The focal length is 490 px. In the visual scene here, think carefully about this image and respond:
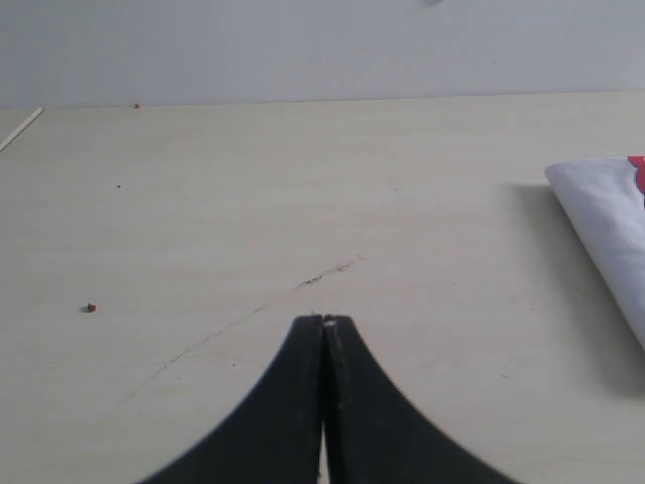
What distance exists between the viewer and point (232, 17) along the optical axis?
601 millimetres

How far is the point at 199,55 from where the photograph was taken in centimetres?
63.1

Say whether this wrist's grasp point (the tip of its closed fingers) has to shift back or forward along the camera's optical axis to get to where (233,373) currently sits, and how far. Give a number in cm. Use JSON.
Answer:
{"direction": "forward", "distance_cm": 19.5}

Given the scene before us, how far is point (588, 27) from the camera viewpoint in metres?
0.62

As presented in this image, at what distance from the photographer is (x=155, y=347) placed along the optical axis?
33.5cm

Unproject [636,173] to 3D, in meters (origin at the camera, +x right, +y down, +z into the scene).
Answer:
(0.268, -0.039, 0.425)

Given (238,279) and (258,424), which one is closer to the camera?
(258,424)

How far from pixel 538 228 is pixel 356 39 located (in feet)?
1.10

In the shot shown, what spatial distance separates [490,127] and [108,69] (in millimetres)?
483

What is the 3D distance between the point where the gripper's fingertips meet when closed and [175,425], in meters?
0.21

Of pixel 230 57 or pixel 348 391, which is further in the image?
pixel 230 57

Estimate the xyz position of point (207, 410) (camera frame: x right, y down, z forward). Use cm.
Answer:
(-6.7, 11.3, 29.4)

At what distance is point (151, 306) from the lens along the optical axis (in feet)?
1.20

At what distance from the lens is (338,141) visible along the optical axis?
574 millimetres

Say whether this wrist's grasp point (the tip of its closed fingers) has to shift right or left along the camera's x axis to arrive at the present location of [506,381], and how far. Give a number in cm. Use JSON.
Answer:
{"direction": "right", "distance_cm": 11.1}

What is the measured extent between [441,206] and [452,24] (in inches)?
10.97

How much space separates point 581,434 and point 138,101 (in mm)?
618

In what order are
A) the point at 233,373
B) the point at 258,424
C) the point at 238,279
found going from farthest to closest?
the point at 238,279 → the point at 233,373 → the point at 258,424

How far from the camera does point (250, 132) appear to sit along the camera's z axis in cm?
60.1

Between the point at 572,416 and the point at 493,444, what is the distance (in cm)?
5.2

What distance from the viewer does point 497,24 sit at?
61.5 centimetres

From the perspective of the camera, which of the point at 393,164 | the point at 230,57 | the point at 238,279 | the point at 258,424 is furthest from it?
the point at 230,57

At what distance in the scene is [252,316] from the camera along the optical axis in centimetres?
35.4

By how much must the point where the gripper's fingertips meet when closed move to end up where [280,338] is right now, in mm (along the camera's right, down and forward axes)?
(-29, 49, 217)

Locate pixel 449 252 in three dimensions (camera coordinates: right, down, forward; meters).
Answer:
(0.105, 0.027, 0.404)

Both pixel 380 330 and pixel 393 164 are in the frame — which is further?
pixel 393 164

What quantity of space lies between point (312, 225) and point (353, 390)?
1.179ft
